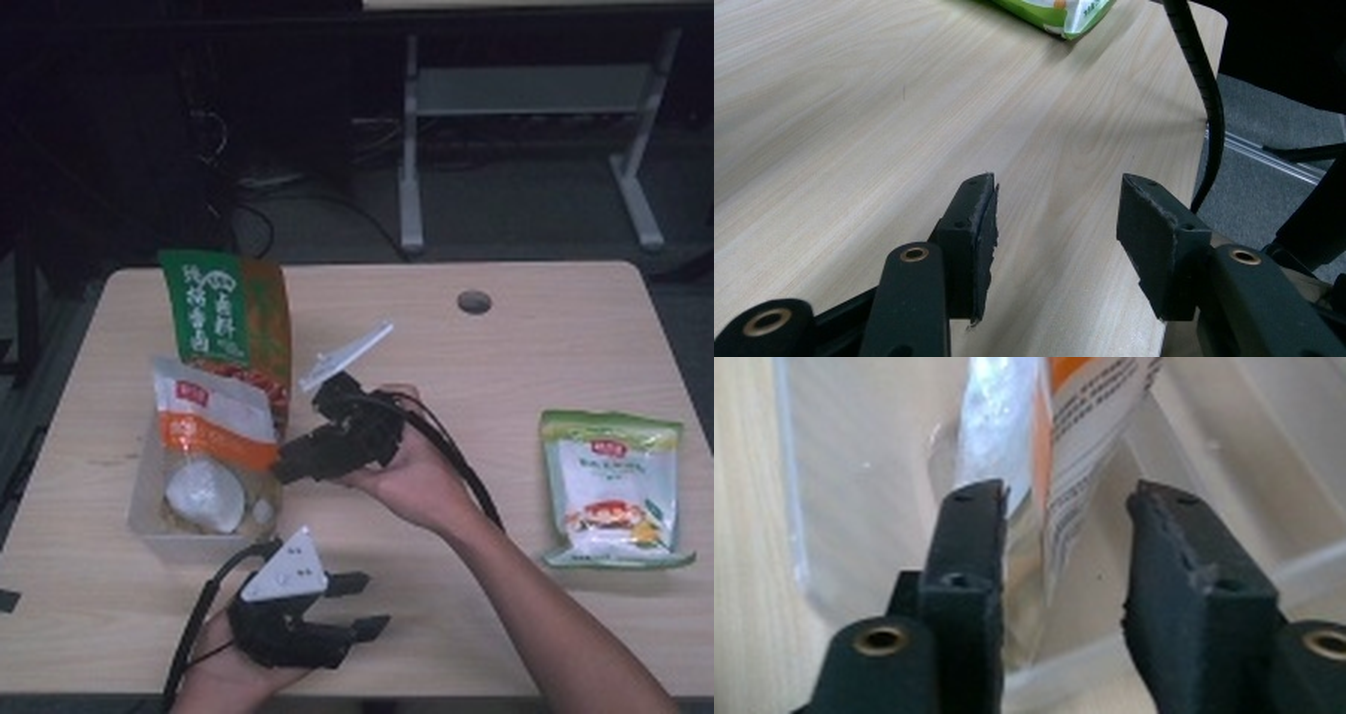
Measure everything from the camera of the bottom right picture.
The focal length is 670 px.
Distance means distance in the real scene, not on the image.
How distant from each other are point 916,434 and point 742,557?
9.3 centimetres

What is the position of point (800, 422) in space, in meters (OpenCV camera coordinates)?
(-0.065, -0.032, 0.182)

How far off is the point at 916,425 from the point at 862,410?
1.59 inches

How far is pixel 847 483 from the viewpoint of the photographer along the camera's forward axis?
19.9 centimetres

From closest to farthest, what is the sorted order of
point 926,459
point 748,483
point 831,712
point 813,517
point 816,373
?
point 831,712
point 813,517
point 816,373
point 926,459
point 748,483

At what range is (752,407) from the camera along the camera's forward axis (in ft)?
1.07

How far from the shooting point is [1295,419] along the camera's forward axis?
0.24 m

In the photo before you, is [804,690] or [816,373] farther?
[804,690]

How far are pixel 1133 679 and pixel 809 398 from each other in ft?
0.43

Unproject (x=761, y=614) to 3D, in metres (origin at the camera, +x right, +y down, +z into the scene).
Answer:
(-0.109, 0.032, 0.267)

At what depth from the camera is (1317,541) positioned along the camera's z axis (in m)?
0.22

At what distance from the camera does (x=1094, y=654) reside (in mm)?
170

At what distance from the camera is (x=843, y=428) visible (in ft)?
0.70

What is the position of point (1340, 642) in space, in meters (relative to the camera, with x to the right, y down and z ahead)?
(0.033, 0.011, 0.072)

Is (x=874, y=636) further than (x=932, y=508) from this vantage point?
No

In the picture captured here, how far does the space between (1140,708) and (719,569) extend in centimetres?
18.8

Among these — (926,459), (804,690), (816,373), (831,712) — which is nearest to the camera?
(831,712)

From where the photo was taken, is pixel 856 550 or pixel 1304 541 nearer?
pixel 856 550

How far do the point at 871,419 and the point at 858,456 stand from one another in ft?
0.09

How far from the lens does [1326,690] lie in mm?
64

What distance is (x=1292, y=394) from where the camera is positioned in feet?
0.79

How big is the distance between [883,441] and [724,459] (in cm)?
11.2

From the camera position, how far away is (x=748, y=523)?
29.1cm
